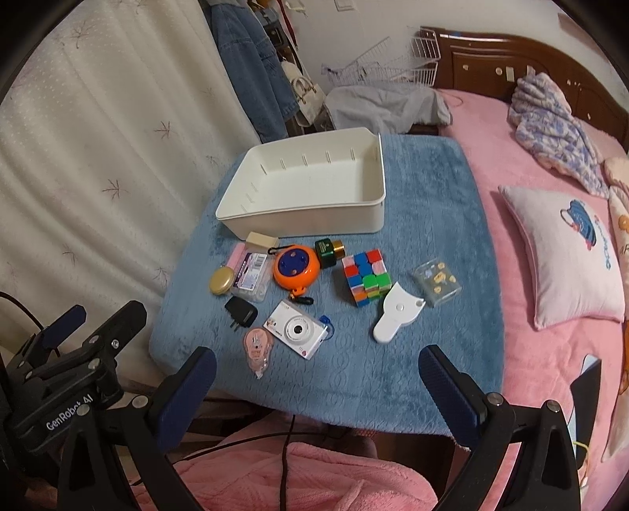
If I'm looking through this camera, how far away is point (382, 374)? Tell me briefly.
It's about 295 millimeters away.
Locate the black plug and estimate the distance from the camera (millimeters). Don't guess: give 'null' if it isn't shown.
(240, 312), 382 millimeters
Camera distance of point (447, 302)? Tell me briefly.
It's about 315 millimeters away.
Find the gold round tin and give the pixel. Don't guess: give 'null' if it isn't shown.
(222, 282)
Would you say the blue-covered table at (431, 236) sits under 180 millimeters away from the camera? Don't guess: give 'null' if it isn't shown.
no
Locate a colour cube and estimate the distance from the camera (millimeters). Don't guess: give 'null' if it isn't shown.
(366, 276), 310 millimeters
